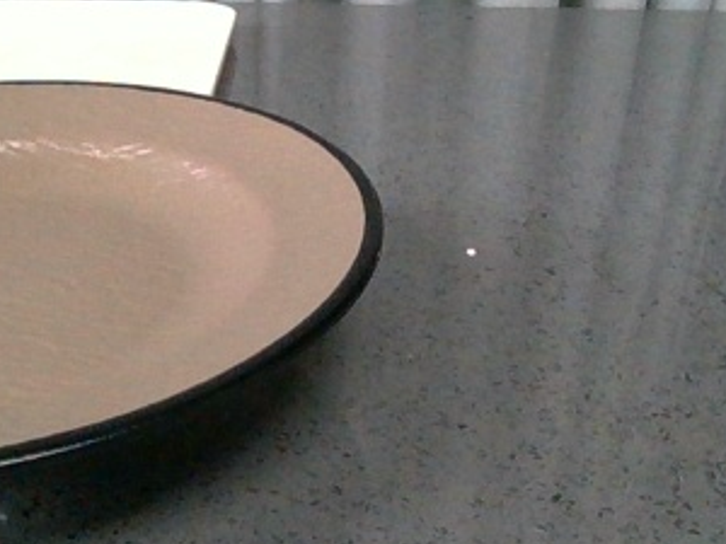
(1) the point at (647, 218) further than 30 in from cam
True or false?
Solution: false
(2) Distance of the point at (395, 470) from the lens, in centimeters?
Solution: 24.1
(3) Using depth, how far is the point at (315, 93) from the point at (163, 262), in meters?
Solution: 0.249
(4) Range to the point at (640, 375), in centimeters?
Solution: 28.7
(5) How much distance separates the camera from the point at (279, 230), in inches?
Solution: 10.7
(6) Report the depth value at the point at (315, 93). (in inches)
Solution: 20.3
